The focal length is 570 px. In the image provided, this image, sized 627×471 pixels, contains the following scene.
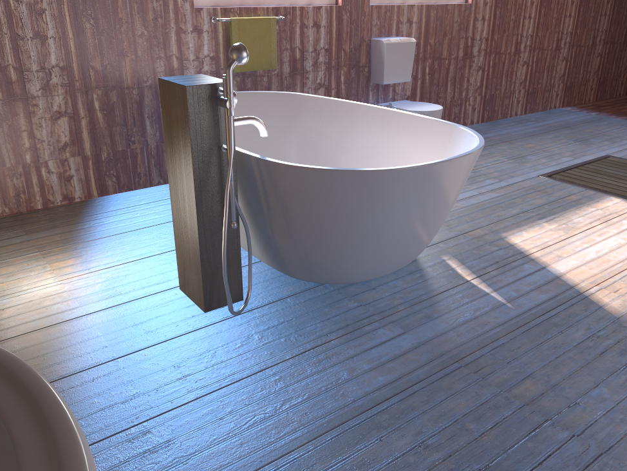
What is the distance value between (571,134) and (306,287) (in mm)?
3972

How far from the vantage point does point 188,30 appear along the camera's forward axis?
151 inches

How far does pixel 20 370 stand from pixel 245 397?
4.81 ft

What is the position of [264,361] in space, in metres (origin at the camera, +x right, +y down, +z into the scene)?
(-0.18, 0.47, 2.14)

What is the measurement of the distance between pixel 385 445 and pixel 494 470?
0.32m

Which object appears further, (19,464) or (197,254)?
(197,254)

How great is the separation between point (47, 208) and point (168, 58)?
1.25 meters

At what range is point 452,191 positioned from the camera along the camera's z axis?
248cm

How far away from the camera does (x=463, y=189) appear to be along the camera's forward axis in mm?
3973

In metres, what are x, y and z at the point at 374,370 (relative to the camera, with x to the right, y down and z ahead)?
(0.22, 0.49, 2.08)

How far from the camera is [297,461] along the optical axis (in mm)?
1684

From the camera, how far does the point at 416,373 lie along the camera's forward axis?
2.07 m

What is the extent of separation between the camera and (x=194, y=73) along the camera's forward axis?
155 inches

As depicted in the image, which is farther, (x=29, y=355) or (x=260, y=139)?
(x=260, y=139)

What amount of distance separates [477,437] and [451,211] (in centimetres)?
200

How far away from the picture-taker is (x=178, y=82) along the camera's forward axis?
7.04ft

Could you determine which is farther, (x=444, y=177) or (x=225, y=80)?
(x=444, y=177)

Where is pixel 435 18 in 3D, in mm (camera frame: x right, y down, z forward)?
(1093, -1944, 5108)

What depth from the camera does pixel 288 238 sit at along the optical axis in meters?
2.47

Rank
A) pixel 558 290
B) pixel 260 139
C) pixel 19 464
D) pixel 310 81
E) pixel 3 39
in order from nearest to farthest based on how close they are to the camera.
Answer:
pixel 19 464, pixel 558 290, pixel 3 39, pixel 260 139, pixel 310 81

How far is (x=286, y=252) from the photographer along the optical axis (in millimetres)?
2549

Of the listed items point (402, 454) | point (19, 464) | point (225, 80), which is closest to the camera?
point (19, 464)

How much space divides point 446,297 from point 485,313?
192 mm
